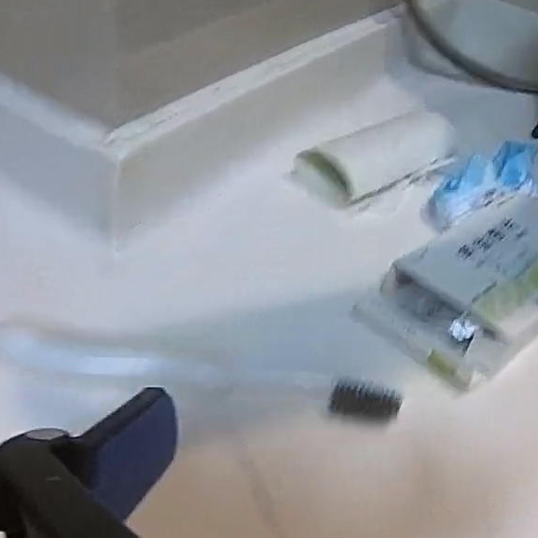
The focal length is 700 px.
The physical width of the white roll @ <379, 158> comes out to 4 cm.
The white roll @ <379, 158> and the white-and-green carton @ <481, 283> differ in depth, and the closer of them is the white-and-green carton.
Taking depth into account, the white roll @ <379, 158> and the white-and-green carton @ <481, 283> are 12 cm apart.
